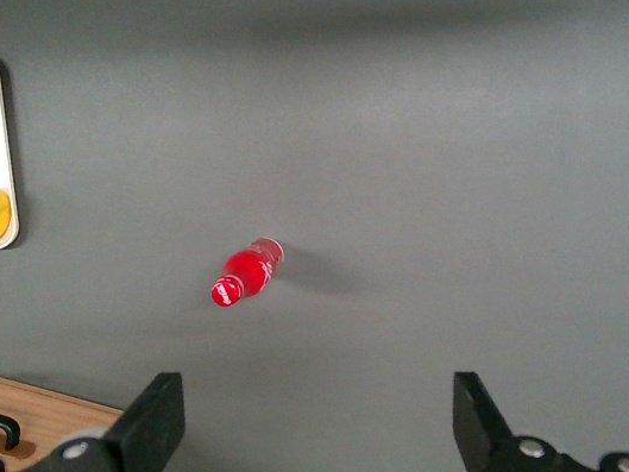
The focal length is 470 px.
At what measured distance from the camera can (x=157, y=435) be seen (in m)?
0.127

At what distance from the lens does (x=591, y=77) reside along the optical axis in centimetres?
57.0

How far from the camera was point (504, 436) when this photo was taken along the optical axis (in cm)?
10.7

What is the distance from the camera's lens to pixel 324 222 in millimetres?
639

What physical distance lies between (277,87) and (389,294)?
0.314 meters

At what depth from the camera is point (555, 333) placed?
2.091 feet

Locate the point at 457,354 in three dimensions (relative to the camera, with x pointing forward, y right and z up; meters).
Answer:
(0.655, 0.200, -0.166)

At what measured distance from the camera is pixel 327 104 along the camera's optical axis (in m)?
0.610

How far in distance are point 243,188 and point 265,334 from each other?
20.7 cm

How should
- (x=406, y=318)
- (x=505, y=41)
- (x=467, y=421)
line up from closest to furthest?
1. (x=467, y=421)
2. (x=505, y=41)
3. (x=406, y=318)

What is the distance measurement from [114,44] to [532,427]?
0.775m

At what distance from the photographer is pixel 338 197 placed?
0.630m

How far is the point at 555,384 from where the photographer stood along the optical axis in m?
0.655

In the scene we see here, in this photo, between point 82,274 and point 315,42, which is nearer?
point 315,42

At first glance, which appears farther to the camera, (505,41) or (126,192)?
(126,192)

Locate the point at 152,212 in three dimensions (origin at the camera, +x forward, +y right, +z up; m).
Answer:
(0.659, -0.220, 0.033)

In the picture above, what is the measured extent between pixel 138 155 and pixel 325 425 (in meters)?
0.459

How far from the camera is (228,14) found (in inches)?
23.63

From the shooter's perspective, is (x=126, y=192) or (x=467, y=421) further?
(x=126, y=192)

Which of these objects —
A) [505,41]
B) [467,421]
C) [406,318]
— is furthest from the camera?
[406,318]

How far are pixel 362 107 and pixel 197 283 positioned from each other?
12.97 inches

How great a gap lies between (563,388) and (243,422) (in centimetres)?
45.8

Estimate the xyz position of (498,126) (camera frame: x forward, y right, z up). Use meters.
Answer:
(0.592, 0.238, 0.141)
